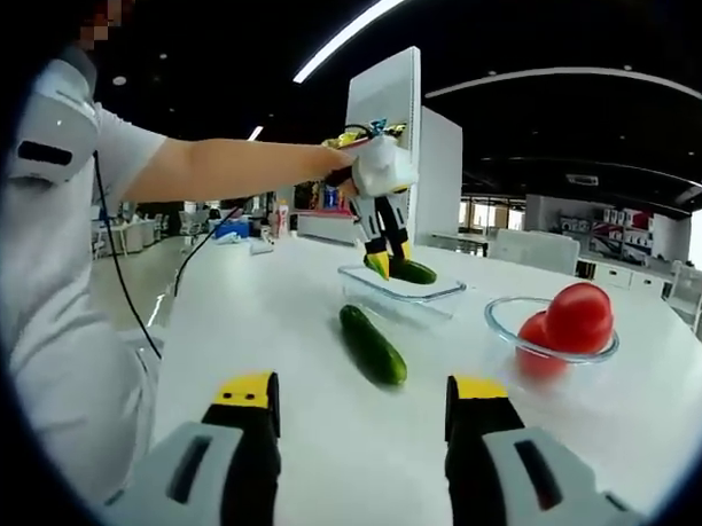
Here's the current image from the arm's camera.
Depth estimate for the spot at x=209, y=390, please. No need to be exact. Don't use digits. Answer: Seven inches.
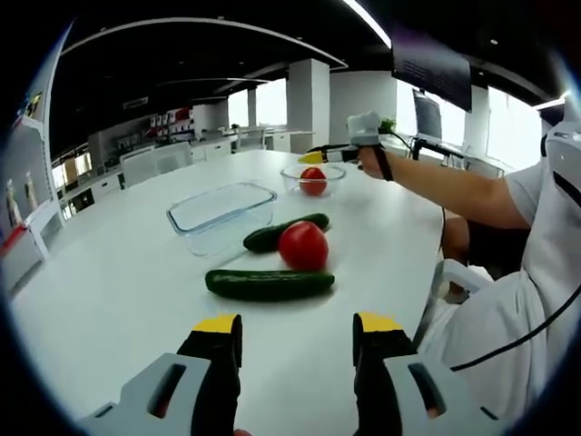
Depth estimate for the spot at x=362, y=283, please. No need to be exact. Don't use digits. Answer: Nine inches.
